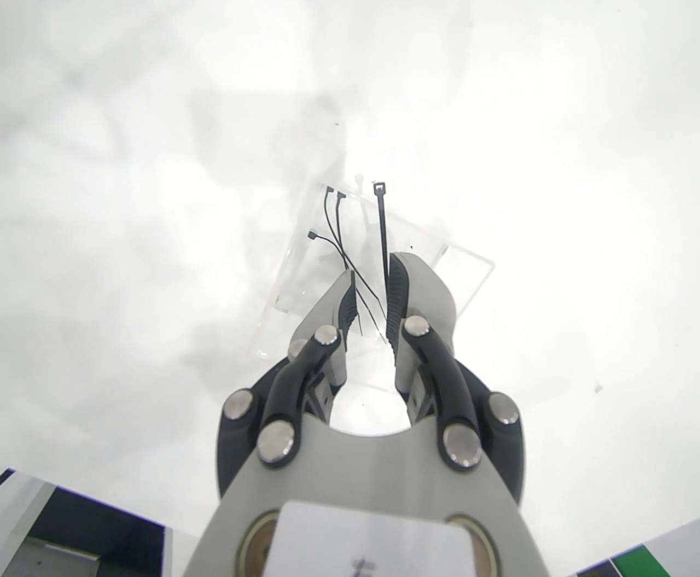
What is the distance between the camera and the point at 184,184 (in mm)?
128

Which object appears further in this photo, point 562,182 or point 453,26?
point 562,182

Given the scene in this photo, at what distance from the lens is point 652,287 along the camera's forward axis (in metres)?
0.20

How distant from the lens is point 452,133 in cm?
13.7

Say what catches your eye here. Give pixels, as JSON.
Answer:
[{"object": "thick black plastic zip tie", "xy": [381, 230]}, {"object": "shallow clear plastic tray", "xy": [464, 261]}]

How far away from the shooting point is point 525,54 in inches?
5.01

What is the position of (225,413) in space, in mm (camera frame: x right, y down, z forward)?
(-41, 40, 68)

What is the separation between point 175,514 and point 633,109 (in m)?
0.47

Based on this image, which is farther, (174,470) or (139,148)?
(174,470)

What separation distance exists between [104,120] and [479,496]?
0.20m

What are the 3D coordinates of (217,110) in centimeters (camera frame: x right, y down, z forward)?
(-7.4, -7.7, 11.8)

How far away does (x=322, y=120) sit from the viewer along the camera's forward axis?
126mm

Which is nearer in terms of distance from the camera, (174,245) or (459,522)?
(459,522)

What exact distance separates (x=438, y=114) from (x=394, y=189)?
0.148 ft

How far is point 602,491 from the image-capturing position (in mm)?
316

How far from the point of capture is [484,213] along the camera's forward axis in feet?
0.51

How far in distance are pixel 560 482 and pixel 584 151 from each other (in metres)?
0.37

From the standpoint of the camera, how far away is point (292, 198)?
138 millimetres
